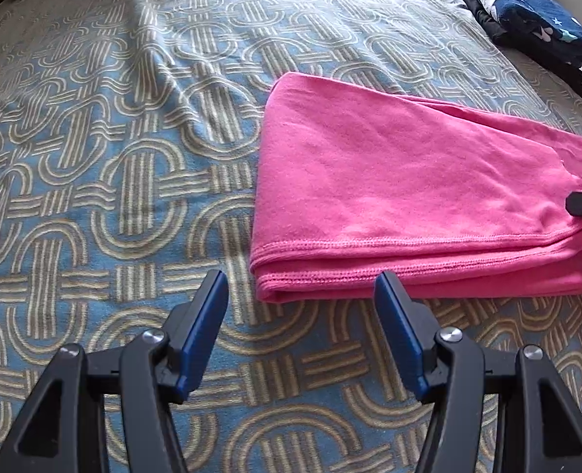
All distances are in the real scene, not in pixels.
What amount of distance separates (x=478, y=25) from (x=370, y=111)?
41.8 centimetres

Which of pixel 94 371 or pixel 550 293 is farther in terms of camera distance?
pixel 550 293

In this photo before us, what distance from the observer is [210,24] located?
0.856 feet

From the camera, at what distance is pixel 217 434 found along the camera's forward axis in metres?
0.12

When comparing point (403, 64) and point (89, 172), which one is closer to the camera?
point (89, 172)

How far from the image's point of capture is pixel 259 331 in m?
0.14

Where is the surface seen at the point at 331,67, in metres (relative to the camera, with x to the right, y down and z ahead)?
(0.035, -0.149, 0.236)

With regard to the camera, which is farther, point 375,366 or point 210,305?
point 375,366

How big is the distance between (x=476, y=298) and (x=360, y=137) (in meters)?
0.12

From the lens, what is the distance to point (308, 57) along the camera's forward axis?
24.1 centimetres

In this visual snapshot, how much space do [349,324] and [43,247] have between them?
188 millimetres

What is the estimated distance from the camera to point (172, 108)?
0.20 meters

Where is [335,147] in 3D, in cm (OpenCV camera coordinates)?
(2.6, -5.2, 17.2)

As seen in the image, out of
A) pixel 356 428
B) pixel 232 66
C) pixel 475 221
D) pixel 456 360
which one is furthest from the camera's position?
pixel 232 66

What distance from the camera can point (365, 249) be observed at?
136mm

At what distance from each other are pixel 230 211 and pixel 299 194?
4.5cm

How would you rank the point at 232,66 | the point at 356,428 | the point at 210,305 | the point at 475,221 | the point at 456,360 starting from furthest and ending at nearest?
the point at 232,66
the point at 475,221
the point at 356,428
the point at 210,305
the point at 456,360

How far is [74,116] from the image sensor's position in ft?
0.62

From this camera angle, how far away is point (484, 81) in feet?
0.88

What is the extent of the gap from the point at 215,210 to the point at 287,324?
0.247 ft

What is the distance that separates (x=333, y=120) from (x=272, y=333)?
13.2 cm

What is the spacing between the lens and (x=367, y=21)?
0.29 metres

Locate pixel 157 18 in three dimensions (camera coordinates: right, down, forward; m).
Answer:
(-0.161, -0.249, 0.260)
